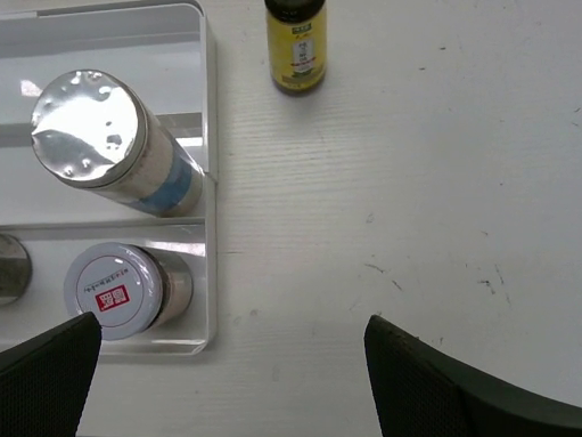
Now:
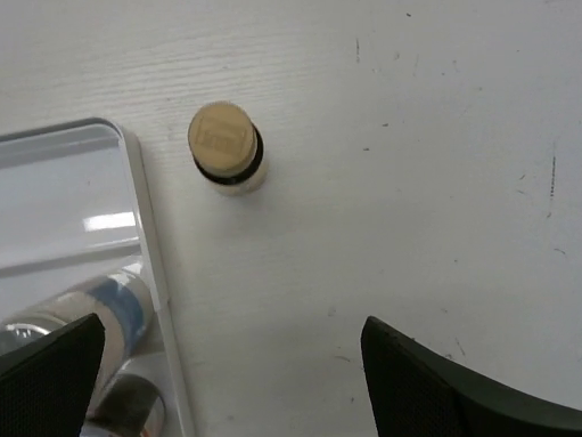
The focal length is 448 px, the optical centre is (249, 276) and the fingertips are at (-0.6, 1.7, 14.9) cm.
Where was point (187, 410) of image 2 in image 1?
[214, 295]
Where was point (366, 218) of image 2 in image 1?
[414, 133]
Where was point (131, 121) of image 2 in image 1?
[212, 21]
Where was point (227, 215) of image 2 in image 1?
[282, 113]
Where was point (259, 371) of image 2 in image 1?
[289, 268]
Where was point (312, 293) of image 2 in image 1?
[353, 198]
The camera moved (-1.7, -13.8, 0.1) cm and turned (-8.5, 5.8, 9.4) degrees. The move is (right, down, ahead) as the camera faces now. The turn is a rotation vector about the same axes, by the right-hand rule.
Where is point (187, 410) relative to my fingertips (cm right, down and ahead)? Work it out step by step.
Same point in image 1: (214, 295)
Lens distortion: small
With the camera's turn undone = (214, 295) rotated by (8.5, -5.8, -9.4) degrees = (166, 238)
Disparity in y = 238 − 410 = -172 px
Pixels from centre = 238 − 276 = -38 px
Depth = (focal length × move down − pixels from centre × move ahead) ÷ disparity = (448 × (-13.8) − (-38) × 0.1) ÷ (-172) = (-6182.4 − (-3.8)) ÷ (-172) = -6178.6 ÷ (-172) = 35.9 cm
Right of the camera = (x − centre x) × depth ÷ focal length = (187 − 249) × 35.9 ÷ 448 = -5.0 cm
Down from the camera = (y − centre y) × depth ÷ focal length = (410 − 276) × 35.9 ÷ 448 = 10.7 cm
From the fingertips = (right, down, depth) − fingertips = (-5.0, 10.7, 35.9) − (-0.6, 1.7, 14.9) = (-4.4, 9.0, 21.0) cm
Between the fingers? no
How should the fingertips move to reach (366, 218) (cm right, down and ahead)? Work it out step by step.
Same point in image 1: (414, 133)
Lens distortion: small
With the camera's turn undone = (414, 133) rotated by (8.5, -5.8, -9.4) degrees = (342, 38)
Disparity in y = 38 − 218 = -180 px
Pixels from centre = 38 − 276 = -238 px
Depth = (focal length × move down − pixels from centre × move ahead) ÷ disparity = (448 × (-13.8) − (-238) × 0.1) ÷ (-180) = (-6182.4 − (-23.8)) ÷ (-180) = -6158.6 ÷ (-180) = 34.2 cm
Right of the camera = (x − centre x) × depth ÷ focal length = (366 − 249) × 34.2 ÷ 448 = 8.9 cm
Down from the camera = (y − centre y) × depth ÷ focal length = (218 − 276) × 34.2 ÷ 448 = -4.4 cm
From the fingertips = (right, down, depth) − fingertips = (8.9, -4.4, 34.2) − (-0.6, 1.7, 14.9) = (9.5, -6.1, 19.3) cm
Between the fingers? no
